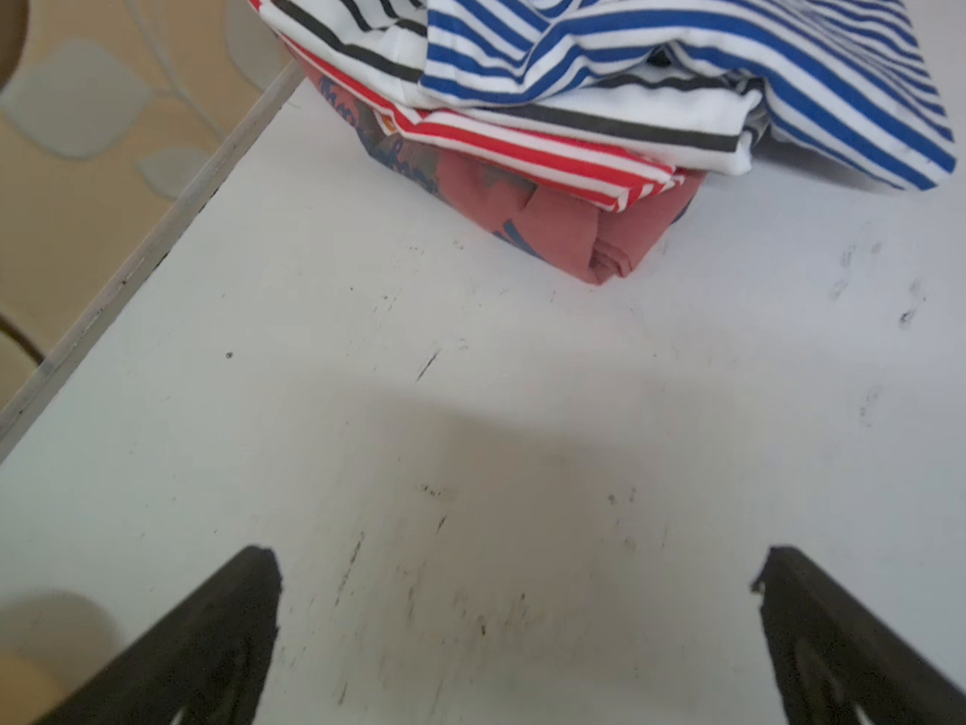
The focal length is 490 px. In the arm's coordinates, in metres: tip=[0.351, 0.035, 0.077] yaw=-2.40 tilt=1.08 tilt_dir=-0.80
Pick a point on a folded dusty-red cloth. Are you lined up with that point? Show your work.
Folded dusty-red cloth: pixel (550, 221)
Spot straight below the gripper: (533, 604)
Gap right in the image ≈ 0.009 m
Gap up in the image ≈ 0.118 m
Image right, in the arm's axes = (cos(yaw), sin(yaw)) = (cos(-2.40), sin(-2.40)) = (-0.737, -0.675)
Image up, in the arm's axes = (-sin(yaw), cos(yaw)) = (0.675, -0.737)
Move = gap right × image right + gap up × image up = 0.009 × (-0.737, -0.675) + 0.118 × (0.675, -0.737) = (0.073, -0.093) m
New position = tip + move = (0.351, 0.035) + (0.073, -0.093) = (0.424, -0.058) m
Distance to move = √(0.073² + (-0.093)²) = 0.118 m
Lined up (within 0.02 m)? 0.118 ≥ 0.02, so no
